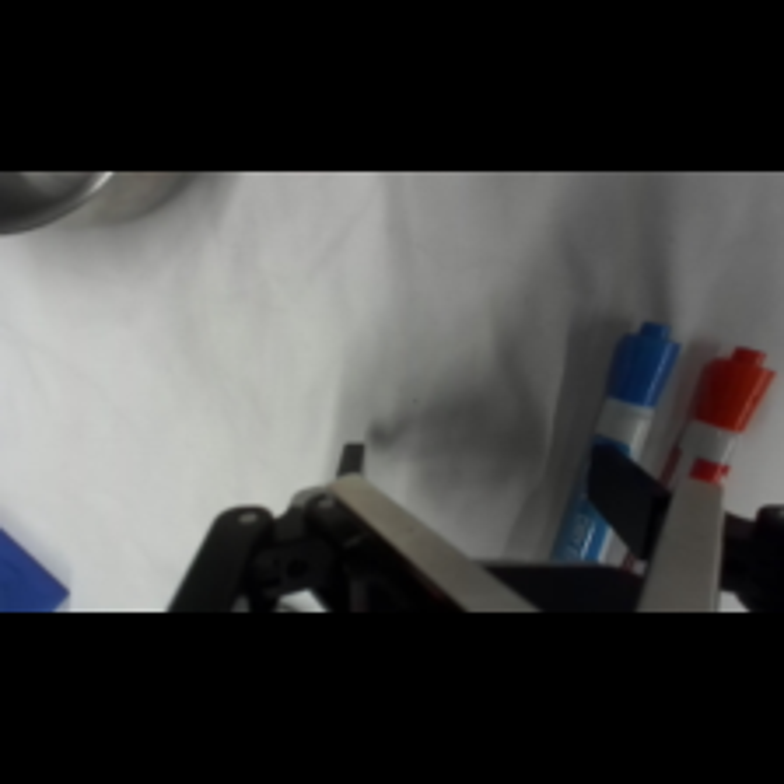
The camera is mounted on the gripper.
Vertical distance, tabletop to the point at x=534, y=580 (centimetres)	9.1
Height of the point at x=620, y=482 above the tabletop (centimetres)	4.5
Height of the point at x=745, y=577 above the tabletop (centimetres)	7.0
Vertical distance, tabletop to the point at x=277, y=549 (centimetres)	8.3
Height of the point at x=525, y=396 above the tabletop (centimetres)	0.0
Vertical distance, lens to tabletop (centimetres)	16.9
